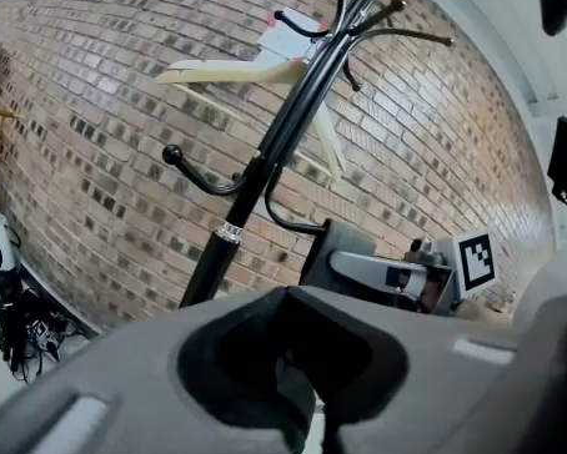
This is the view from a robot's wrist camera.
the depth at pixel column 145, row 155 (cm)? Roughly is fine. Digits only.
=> 50
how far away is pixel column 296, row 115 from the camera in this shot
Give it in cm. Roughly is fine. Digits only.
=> 25
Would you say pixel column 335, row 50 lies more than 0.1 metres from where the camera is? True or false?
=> True.
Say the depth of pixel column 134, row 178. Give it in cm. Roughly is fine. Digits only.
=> 51
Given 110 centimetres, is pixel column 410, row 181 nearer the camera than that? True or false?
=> True.
